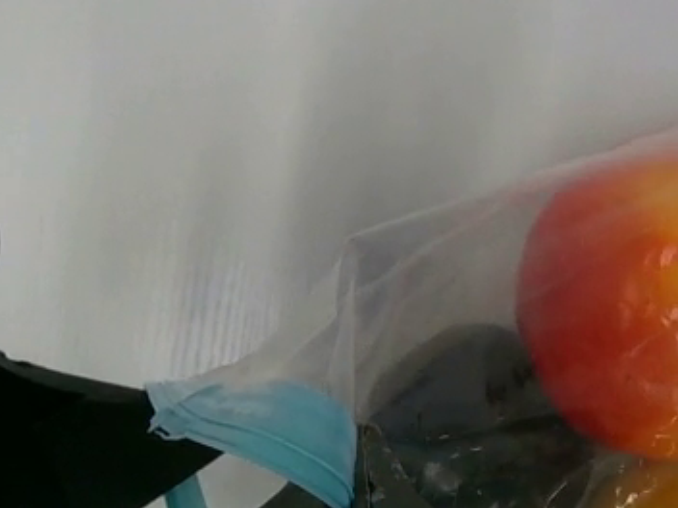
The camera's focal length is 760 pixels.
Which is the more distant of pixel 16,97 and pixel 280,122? Pixel 16,97
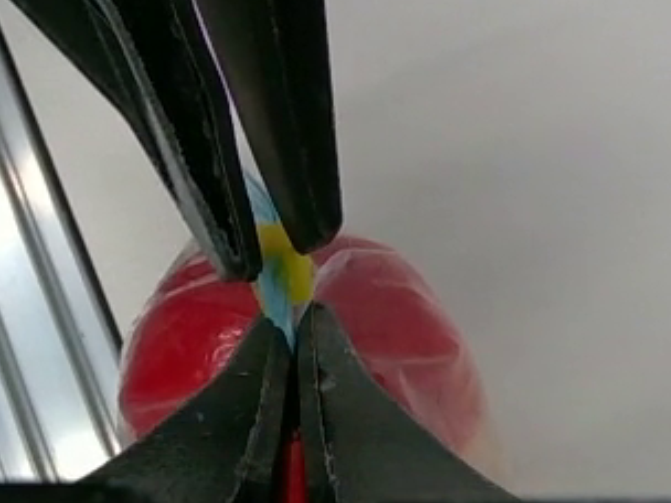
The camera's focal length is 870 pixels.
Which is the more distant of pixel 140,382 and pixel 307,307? Pixel 140,382
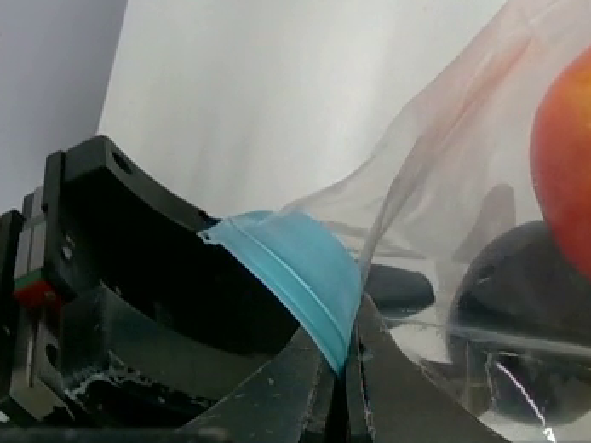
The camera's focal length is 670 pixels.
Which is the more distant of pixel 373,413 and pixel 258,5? Pixel 258,5
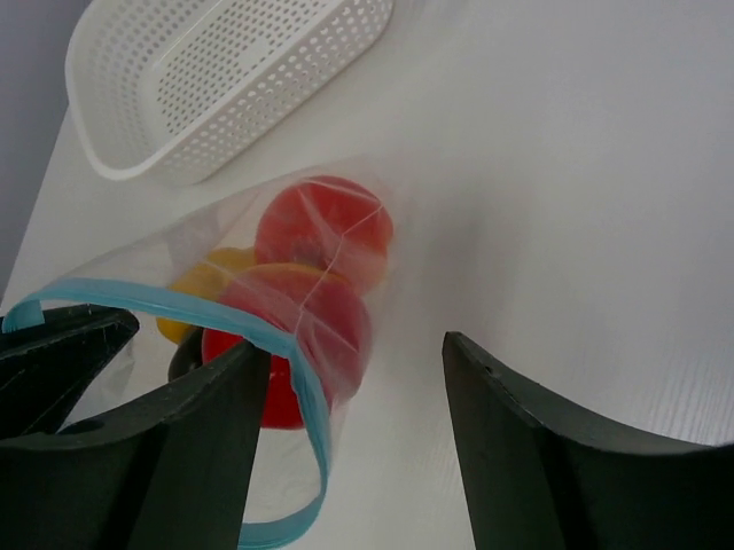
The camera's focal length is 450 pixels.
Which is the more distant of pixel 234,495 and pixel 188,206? Pixel 188,206
